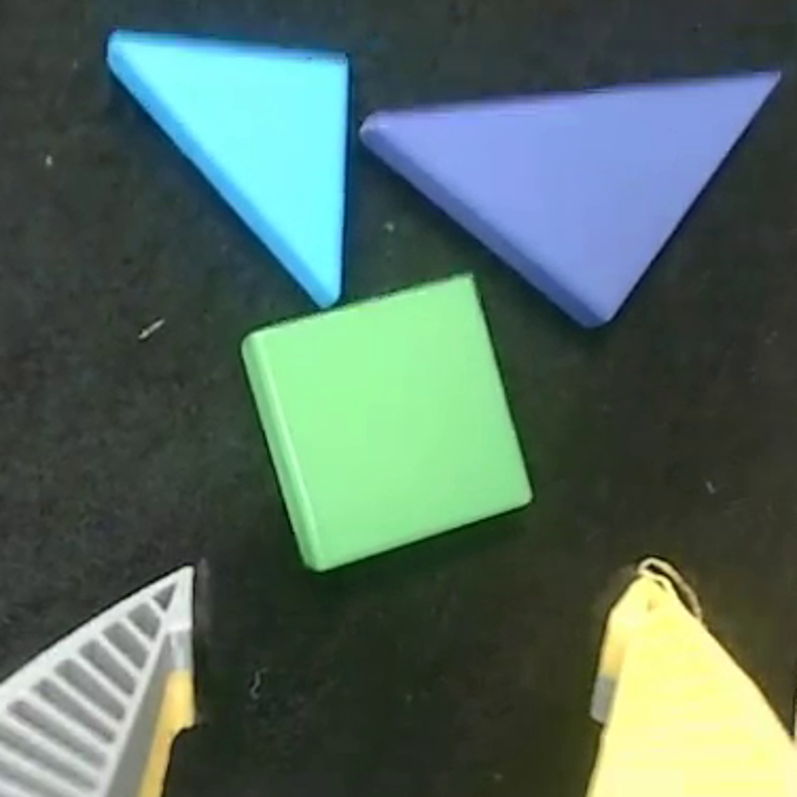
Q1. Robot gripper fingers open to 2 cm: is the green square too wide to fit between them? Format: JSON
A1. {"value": true}

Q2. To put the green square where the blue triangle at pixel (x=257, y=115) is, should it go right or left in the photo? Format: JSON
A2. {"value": "left"}

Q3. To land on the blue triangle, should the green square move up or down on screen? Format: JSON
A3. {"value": "up"}

